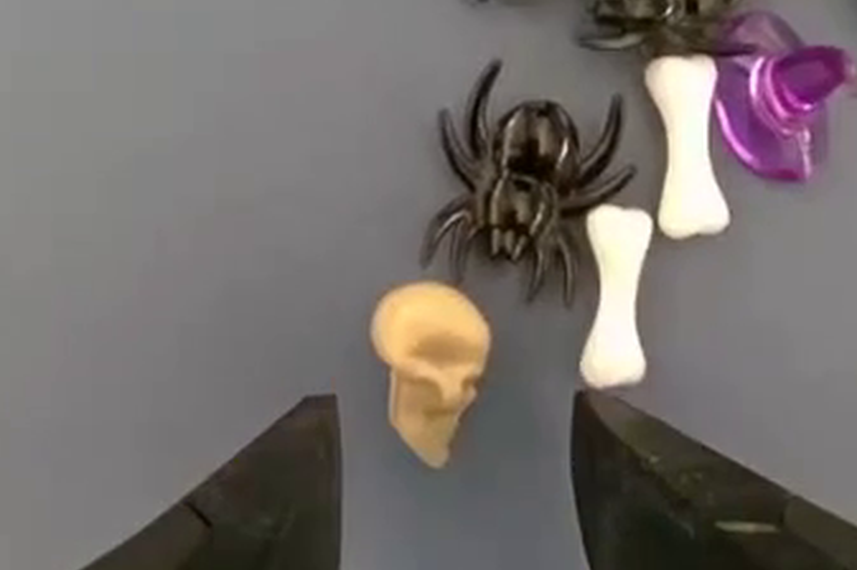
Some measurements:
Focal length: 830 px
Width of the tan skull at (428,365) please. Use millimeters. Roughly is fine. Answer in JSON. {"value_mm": 13}
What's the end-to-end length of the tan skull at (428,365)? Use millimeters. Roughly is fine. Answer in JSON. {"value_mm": 22}
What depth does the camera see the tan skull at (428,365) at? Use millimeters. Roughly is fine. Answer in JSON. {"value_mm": 108}
